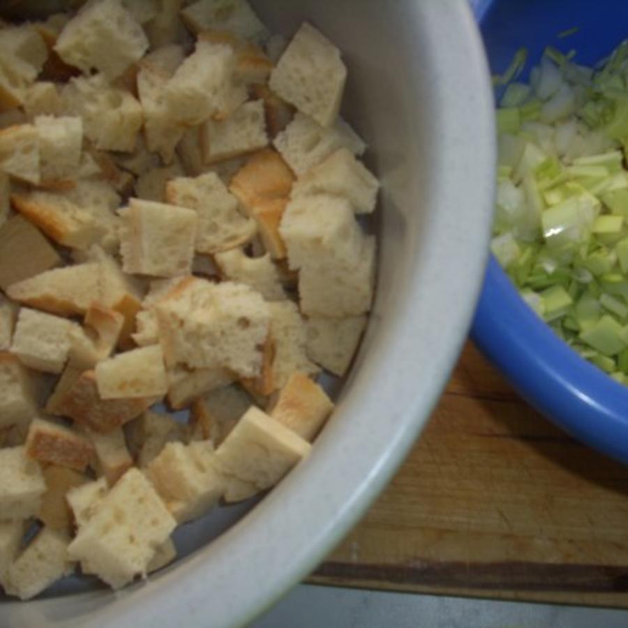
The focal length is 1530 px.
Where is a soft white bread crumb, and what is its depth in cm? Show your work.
Location: (124, 531)
Edge pixels: (97, 575), (151, 486)
Apparent span = √((151 - 97)² + (575 - 486)²) = 104 px
Physical span ≈ 2.9 cm
Distance = focal length × physical span / apparent span = 1530 × 2.9 / 104 = 42.7 cm
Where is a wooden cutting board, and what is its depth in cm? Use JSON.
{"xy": [547, 519], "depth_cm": 52.7}
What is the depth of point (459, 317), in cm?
39.7
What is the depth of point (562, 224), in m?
0.508
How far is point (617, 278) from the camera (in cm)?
51.3
